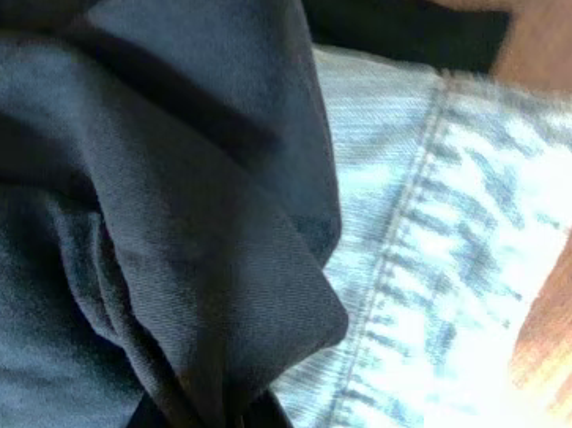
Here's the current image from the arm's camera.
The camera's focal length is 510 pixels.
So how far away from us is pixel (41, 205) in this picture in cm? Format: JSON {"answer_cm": 14.0}
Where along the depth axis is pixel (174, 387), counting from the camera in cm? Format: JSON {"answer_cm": 7.7}
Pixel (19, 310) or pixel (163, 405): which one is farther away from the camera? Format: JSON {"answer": "pixel (19, 310)"}
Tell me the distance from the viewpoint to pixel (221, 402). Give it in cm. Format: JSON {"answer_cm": 8.0}
